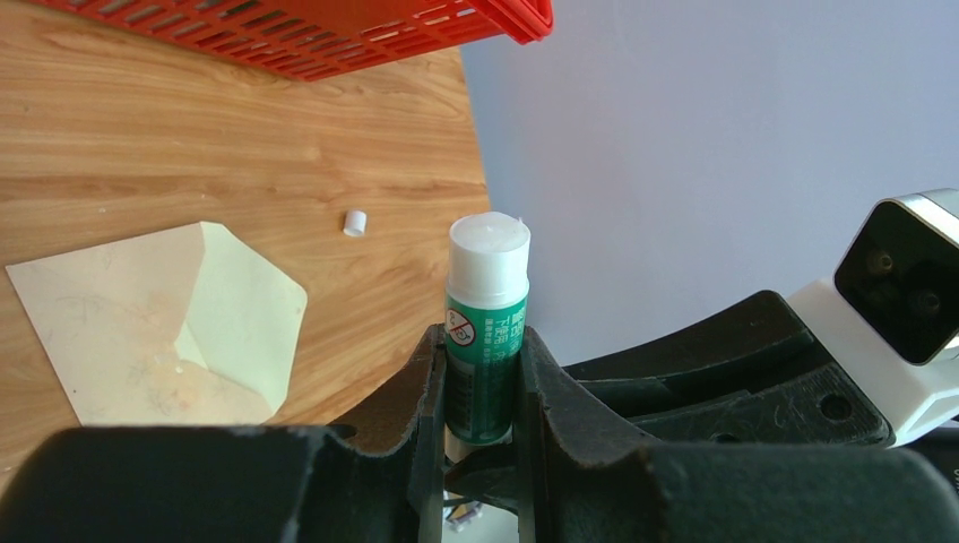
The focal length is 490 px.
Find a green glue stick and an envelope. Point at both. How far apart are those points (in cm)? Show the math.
Green glue stick: at (487, 283), depth: about 10.3 cm
Envelope: at (164, 311), depth: about 32.7 cm
Difference across the image: about 22.0 cm
Depth difference = 32.7 - 10.3 = 22.4 cm
Distance = sqrt(difference across the image^2 + depth difference^2) = sqrt(22.0^2 + 22.4^2) = 31.4 cm
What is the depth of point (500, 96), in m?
0.806
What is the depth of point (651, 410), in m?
0.166
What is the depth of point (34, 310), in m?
0.269
